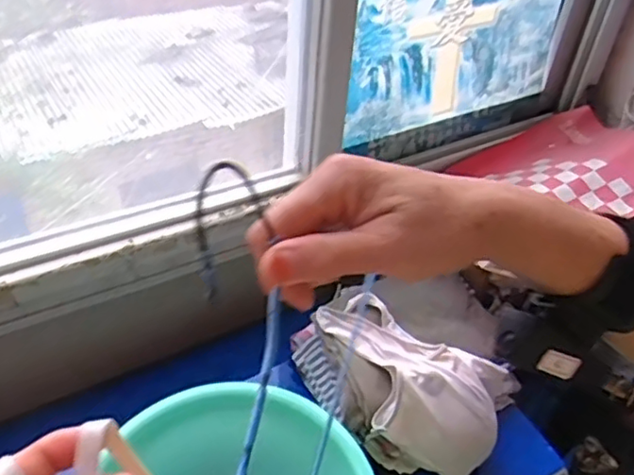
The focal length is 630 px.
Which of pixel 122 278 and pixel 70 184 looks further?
pixel 70 184

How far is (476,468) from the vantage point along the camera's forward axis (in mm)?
850

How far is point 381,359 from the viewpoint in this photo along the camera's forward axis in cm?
84.7

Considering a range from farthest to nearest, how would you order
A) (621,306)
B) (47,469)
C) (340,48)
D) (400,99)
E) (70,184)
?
1. (70,184)
2. (400,99)
3. (340,48)
4. (621,306)
5. (47,469)

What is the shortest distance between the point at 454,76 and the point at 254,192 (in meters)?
0.419

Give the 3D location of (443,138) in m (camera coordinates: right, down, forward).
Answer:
(0.235, -0.183, 1.145)

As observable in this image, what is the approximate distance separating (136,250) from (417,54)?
0.541m

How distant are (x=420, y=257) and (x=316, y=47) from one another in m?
0.578

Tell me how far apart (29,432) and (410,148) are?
748mm

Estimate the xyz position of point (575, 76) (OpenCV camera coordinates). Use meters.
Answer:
(0.511, -0.319, 1.208)

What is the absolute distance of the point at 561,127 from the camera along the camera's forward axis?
119.5cm

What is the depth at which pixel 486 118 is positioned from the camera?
119.1 centimetres

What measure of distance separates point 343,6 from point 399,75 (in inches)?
11.15

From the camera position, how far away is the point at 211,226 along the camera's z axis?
0.894 m

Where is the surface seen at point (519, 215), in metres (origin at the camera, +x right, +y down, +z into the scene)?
(0.102, -0.011, 0.311)

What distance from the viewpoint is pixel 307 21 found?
80.6cm

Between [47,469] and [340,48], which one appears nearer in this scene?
[47,469]

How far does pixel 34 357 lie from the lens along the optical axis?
3.038 feet

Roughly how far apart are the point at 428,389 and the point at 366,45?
51.5 centimetres

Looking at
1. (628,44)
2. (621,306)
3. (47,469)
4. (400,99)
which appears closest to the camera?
(47,469)

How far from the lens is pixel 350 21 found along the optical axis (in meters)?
0.778

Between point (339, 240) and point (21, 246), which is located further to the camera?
point (21, 246)

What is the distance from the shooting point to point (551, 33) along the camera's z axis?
115.9cm
